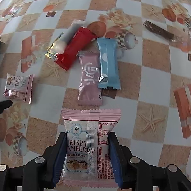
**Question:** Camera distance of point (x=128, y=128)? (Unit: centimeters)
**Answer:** 20.3 cm.

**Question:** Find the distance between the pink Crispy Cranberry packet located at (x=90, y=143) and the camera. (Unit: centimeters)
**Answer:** 10.6 cm.

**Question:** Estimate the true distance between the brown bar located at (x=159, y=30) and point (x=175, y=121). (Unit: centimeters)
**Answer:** 18.3 cm.

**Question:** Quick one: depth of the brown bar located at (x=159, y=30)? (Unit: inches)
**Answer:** 8.8 in.

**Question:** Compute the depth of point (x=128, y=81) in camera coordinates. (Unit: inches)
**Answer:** 8.6 in.

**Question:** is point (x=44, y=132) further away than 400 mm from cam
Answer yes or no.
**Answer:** No.

